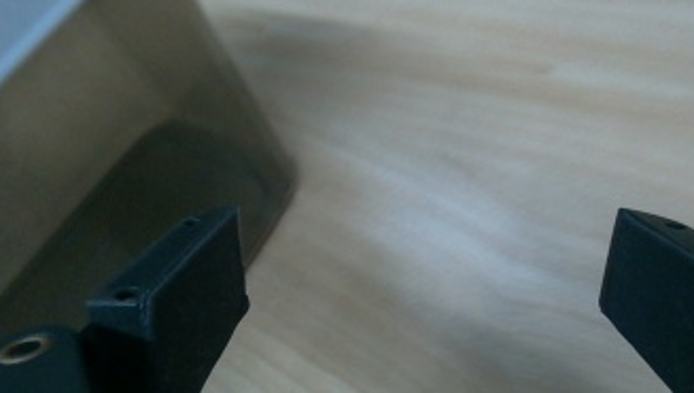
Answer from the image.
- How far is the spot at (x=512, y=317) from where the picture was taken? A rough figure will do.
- Estimated at 15 cm.
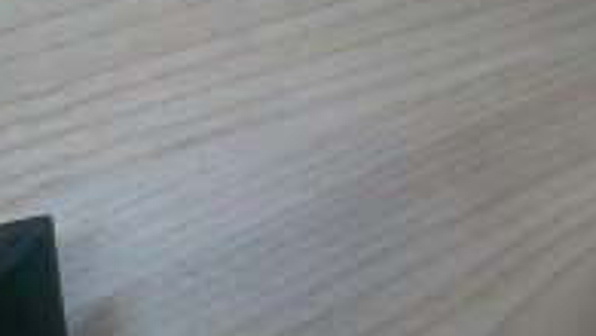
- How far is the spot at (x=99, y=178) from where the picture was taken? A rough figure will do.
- Estimated at 12 cm.
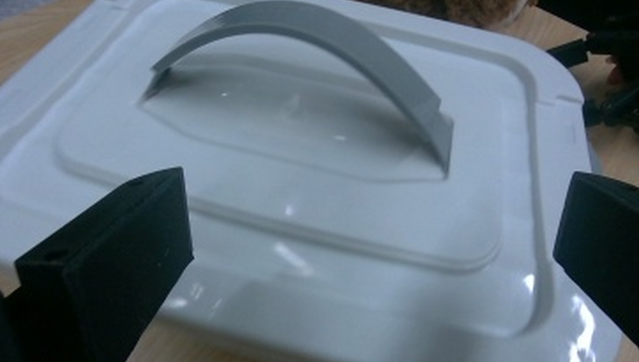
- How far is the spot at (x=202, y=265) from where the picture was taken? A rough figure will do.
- Estimated at 13 cm.
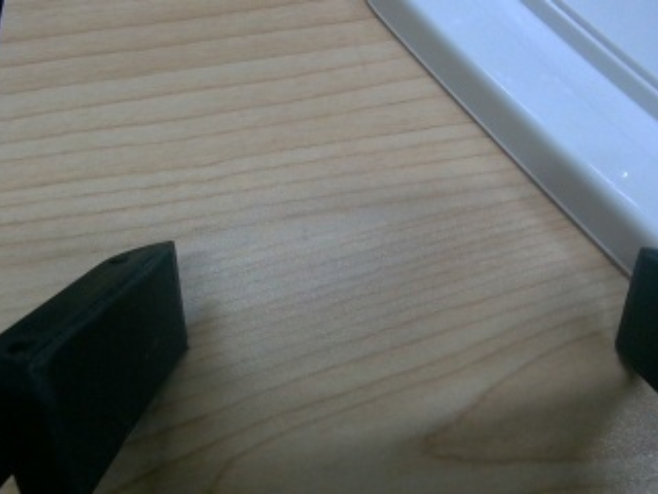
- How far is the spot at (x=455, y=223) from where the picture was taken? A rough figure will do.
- Estimated at 11 cm.
